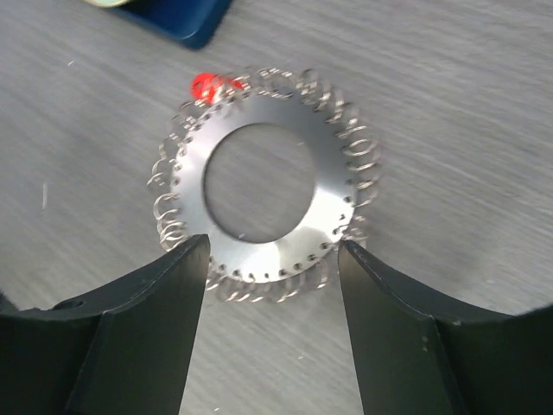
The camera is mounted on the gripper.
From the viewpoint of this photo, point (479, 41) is 0.207 m away.
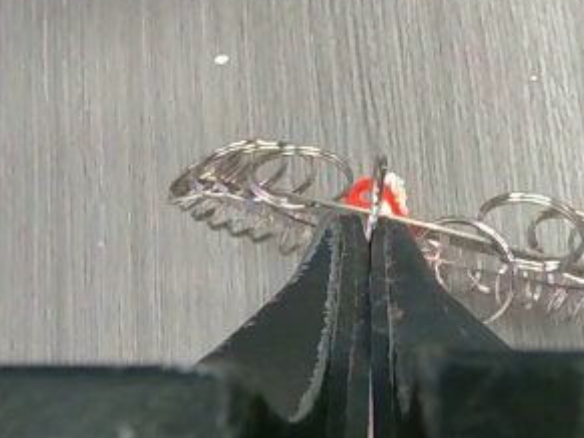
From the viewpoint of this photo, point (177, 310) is 0.337 m away.
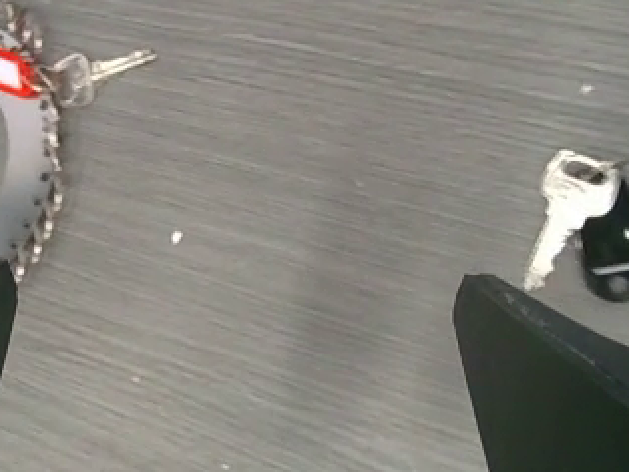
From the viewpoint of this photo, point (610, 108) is 0.291 m away.
